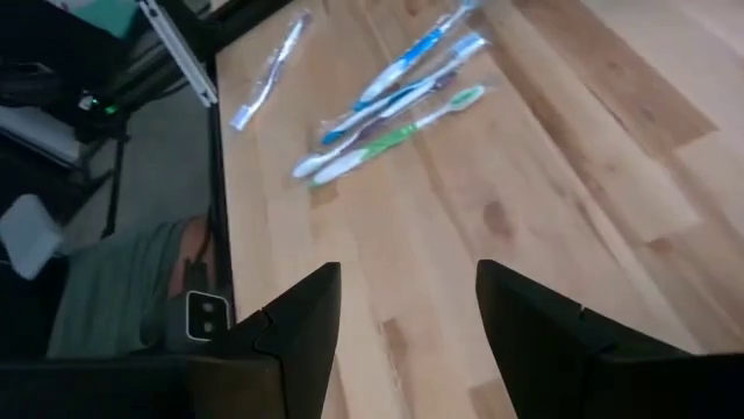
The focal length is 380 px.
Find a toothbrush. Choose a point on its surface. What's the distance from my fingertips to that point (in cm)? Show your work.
Where the fingertips would meet: at (415, 273), depth ~ 10.9 cm
Toothbrush: at (466, 98), depth ~ 33.7 cm
Ahead = object depth - fingertip depth = 33.7 - 10.9 = 22.8 cm
Right of the fingertips ~ 6.8 cm
Down from the fingertips ~ -11.8 cm
Distance = sqrt(ahead**2 + right**2 + down**2) = sqrt(22.8**2 + 6.8**2 + (-11.8)**2) = 26.6 cm
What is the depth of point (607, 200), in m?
0.257
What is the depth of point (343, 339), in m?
0.300
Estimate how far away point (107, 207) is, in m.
2.096
